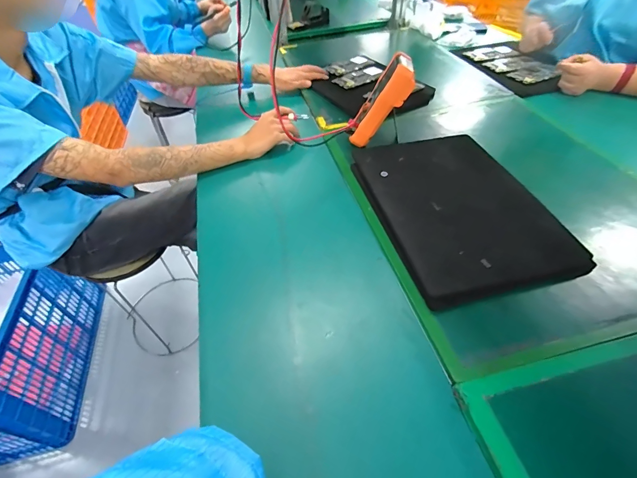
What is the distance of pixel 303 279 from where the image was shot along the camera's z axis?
528 millimetres

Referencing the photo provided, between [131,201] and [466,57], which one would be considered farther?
[466,57]

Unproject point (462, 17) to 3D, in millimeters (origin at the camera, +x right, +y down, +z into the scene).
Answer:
(497, -766, 1179)

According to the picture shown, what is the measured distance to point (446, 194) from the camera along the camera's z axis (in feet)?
1.827

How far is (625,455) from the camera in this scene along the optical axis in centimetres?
46.0

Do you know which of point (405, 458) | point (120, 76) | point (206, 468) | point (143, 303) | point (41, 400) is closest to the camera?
point (206, 468)

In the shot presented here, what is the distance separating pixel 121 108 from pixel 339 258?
2.270 metres

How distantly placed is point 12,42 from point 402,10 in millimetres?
1077

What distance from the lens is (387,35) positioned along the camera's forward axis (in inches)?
47.08

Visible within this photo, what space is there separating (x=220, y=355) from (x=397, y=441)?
241mm

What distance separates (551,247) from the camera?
47.3 cm

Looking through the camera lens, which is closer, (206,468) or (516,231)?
(206,468)

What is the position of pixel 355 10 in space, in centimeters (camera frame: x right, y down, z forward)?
(18.8, -115.9, 172.3)

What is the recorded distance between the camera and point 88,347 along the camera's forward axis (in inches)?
45.56

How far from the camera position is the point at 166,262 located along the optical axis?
1.370 meters

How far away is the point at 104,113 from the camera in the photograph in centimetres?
183.0

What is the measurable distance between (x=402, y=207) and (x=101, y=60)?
75.7cm

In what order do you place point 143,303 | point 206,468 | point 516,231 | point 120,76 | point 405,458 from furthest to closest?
point 143,303 → point 120,76 → point 516,231 → point 405,458 → point 206,468

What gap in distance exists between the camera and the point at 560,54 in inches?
34.76

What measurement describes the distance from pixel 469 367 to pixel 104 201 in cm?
87.5

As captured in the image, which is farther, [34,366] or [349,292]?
[34,366]

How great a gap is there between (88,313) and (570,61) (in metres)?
1.632

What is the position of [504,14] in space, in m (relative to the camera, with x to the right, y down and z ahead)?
(1.013, -1.220, 1.865)
